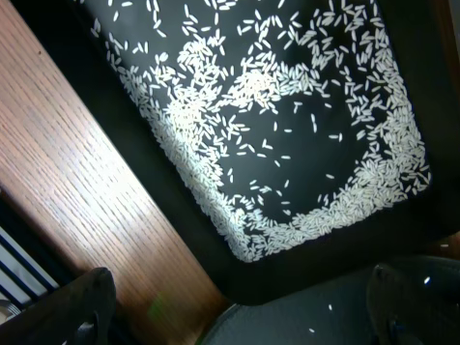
[request] State whether the black tray @ (429,217) appears left or right of the gripper.
[reply] right
[request] Project the fingertip-to-black tray @ (429,217) vector onto the approach axis: how long is it?
[reply] ~12 cm
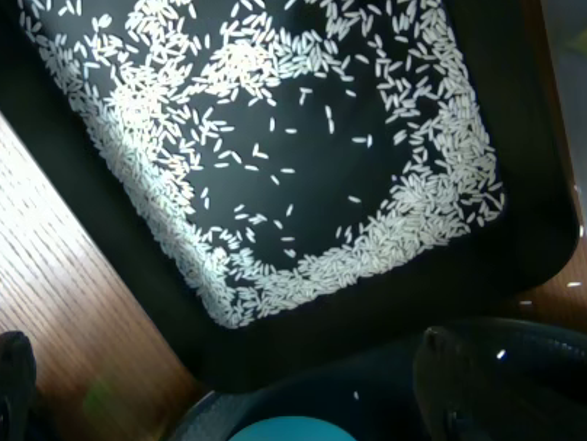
[request] State whether the black tray @ (502,259) appears left or right of the gripper.
[reply] right
[request] Project the fingertip-to-black tray @ (502,259) vector onto the approach axis: how long is it?
[reply] ~12 cm
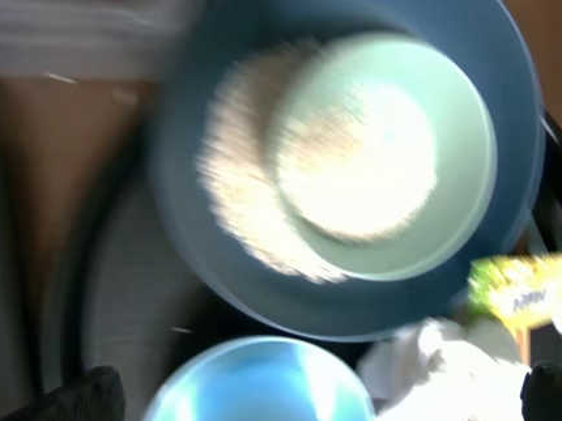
[request] State whether the pale-green bowl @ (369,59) appears left or right of the gripper.
[reply] right
[request] Project the fingertip-to-pale-green bowl vector onto the approach axis: how long is it?
[reply] ~16 cm
